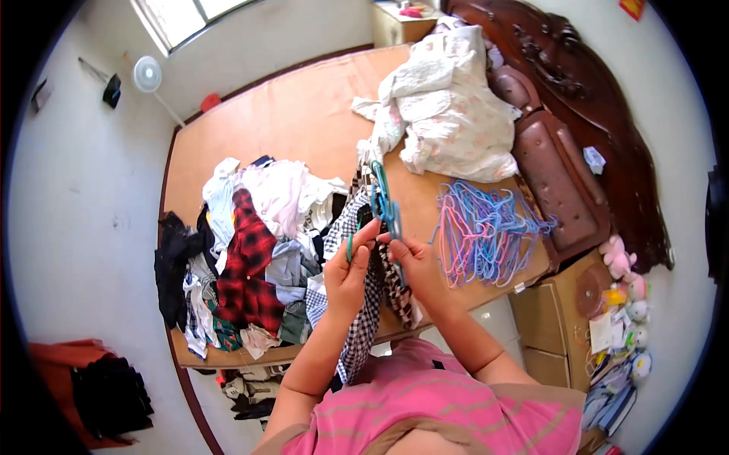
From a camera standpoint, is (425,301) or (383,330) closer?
(425,301)

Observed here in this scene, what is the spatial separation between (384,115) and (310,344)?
108.4 cm

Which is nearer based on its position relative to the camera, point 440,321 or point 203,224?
point 440,321

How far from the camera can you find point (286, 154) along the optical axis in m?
1.134

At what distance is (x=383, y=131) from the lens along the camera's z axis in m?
1.067

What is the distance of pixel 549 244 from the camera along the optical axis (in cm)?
84.3

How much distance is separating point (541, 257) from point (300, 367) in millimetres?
1059

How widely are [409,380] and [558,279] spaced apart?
86.9 cm

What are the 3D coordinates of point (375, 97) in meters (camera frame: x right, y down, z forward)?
(0.054, -0.706, 1.163)

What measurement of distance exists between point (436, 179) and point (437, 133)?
0.209 metres

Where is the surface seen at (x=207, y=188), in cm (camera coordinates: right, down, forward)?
(-87.8, -20.3, 107.7)

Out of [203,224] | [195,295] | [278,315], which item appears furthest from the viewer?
[203,224]

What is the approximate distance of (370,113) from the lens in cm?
112.4

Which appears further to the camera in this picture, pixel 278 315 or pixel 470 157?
pixel 470 157

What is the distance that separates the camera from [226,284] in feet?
2.424

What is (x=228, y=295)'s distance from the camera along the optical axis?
0.752 meters

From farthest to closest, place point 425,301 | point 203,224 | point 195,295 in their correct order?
point 203,224
point 195,295
point 425,301

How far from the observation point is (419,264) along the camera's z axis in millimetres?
338

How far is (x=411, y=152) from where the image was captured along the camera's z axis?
3.208ft

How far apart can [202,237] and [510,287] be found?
1.430m

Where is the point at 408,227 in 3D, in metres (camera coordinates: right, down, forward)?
(0.184, 0.012, 1.010)

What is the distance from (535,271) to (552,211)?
291mm

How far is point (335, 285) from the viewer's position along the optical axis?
29.6cm
